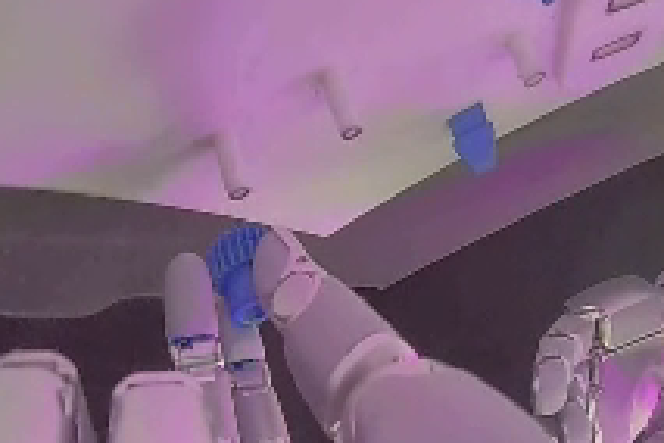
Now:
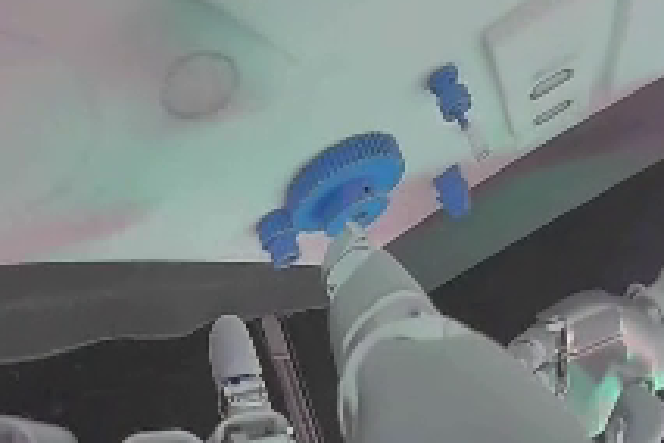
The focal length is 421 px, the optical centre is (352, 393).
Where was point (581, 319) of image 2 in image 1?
[620, 310]
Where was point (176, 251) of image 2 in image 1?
[76, 161]
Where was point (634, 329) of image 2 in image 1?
out of view
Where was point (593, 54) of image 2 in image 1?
out of view
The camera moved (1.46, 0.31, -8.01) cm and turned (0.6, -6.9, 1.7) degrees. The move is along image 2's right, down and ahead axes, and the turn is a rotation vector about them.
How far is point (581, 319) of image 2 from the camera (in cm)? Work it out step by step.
Match in image 1: (620, 310)
Lens distortion: too large to triangulate
Depth ≈ 27.3 cm
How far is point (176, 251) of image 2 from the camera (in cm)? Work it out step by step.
Match in image 1: (76, 161)
Lens distortion: too large to triangulate
Depth ≈ 19.8 cm
